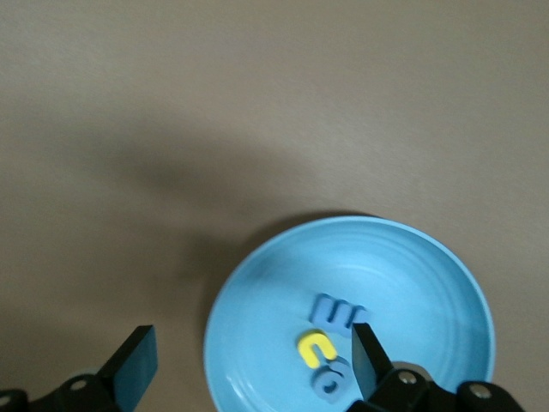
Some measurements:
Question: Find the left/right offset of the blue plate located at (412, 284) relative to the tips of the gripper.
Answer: right: 0.108 metres

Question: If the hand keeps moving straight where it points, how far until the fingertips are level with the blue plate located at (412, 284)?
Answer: 0.070 metres

